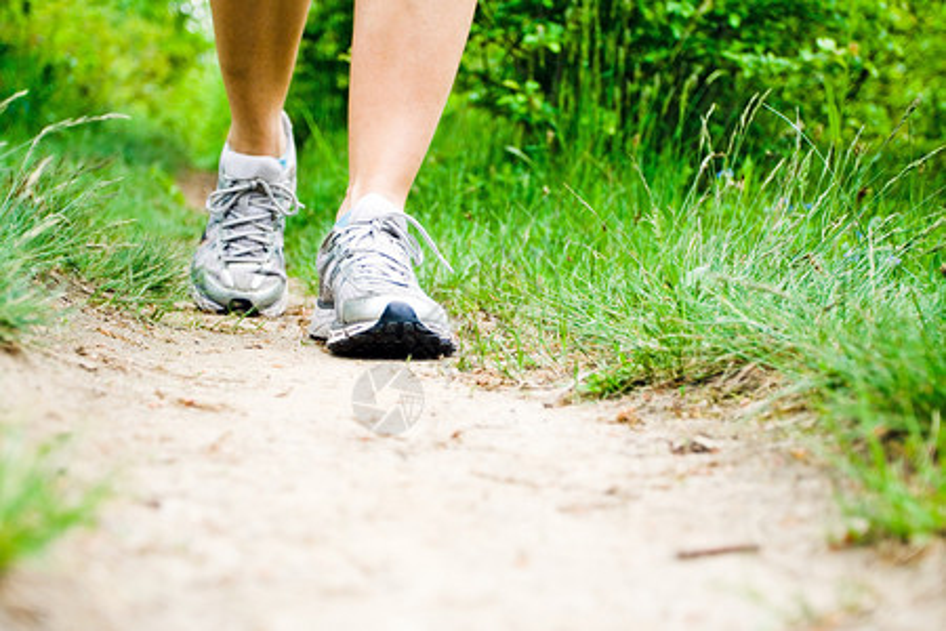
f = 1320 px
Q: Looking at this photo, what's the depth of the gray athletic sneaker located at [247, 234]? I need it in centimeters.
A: 110.1 centimeters.
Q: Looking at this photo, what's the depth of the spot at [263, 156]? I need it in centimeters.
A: 111.9 centimeters.
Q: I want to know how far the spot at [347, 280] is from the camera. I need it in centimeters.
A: 92.1 centimeters.
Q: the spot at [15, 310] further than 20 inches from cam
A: Yes.
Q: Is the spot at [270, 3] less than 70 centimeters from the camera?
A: No.
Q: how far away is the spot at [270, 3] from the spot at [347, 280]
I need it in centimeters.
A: 27.4 centimeters.
